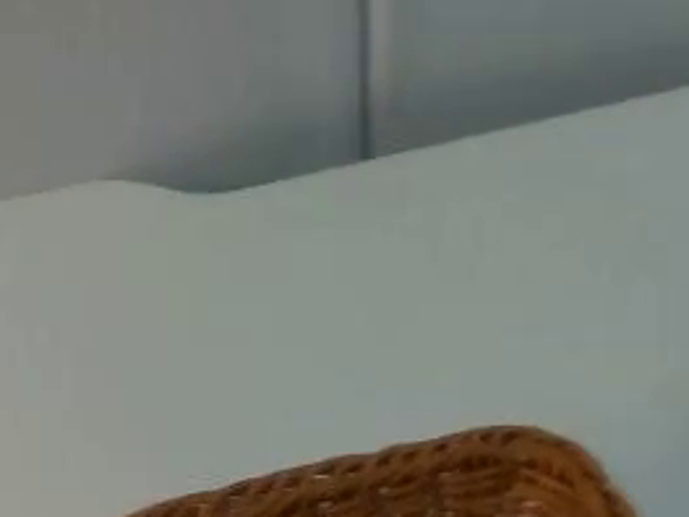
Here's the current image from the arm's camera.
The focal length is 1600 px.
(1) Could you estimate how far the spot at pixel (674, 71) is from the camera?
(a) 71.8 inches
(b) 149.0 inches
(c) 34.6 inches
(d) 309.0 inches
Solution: c
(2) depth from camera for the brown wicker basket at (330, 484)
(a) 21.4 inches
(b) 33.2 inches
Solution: a
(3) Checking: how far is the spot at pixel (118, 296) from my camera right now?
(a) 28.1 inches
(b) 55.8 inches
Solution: a
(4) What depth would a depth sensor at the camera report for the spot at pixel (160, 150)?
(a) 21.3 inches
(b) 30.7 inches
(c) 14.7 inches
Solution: b
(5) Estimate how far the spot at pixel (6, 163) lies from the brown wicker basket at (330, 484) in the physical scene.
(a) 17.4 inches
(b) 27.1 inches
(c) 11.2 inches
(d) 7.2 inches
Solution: c
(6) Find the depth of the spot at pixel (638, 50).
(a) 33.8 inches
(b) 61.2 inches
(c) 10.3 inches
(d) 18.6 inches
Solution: a
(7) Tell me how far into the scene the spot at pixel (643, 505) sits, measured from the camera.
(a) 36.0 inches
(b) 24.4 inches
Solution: b
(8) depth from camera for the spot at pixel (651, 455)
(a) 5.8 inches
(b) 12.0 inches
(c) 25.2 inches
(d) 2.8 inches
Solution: c
